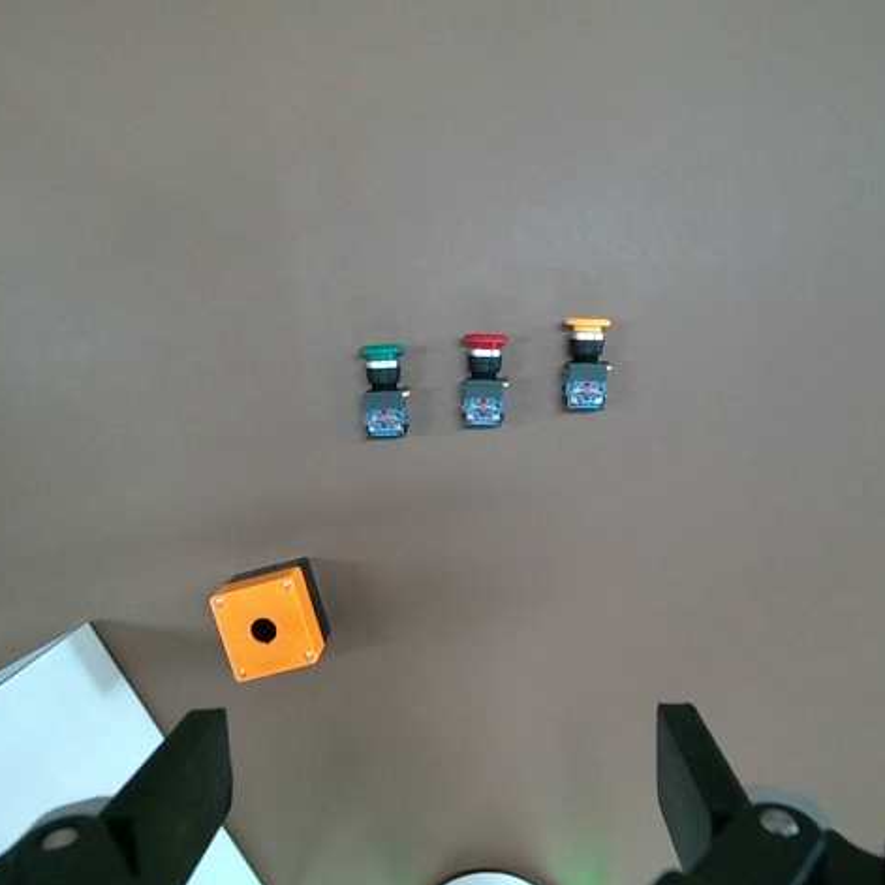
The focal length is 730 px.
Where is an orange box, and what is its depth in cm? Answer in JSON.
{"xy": [271, 619], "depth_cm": 60.5}
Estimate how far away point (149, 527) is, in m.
0.656
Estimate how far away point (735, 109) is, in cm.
61.7
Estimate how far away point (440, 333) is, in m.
0.639
